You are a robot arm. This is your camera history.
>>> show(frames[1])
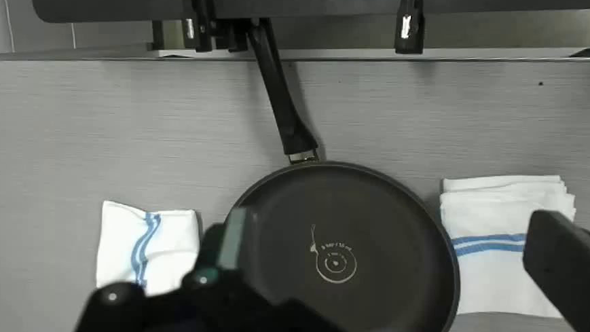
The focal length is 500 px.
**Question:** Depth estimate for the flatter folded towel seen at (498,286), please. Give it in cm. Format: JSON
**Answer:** {"estimate_cm": 62.7}

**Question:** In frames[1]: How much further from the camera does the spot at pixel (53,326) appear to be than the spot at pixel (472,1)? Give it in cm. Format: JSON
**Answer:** {"estimate_cm": 41.2}

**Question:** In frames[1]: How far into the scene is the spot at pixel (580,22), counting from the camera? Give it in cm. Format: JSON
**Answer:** {"estimate_cm": 138.5}

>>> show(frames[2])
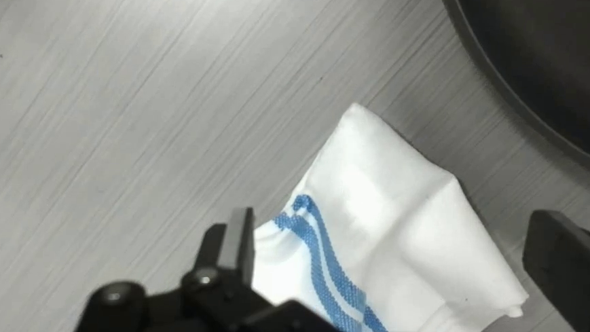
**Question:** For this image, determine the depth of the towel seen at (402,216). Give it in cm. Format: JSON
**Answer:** {"estimate_cm": 27.7}

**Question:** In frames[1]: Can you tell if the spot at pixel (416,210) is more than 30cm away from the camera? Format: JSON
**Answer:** {"estimate": true}

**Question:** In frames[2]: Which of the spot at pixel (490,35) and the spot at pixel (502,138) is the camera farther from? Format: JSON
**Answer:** {"estimate": "spot at pixel (502,138)"}

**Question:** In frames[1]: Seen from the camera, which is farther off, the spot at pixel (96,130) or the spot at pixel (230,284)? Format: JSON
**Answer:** {"estimate": "spot at pixel (96,130)"}

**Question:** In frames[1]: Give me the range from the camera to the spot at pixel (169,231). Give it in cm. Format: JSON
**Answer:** {"estimate_cm": 74.1}

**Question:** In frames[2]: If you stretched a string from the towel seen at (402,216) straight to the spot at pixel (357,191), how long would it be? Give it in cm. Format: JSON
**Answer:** {"estimate_cm": 2.9}

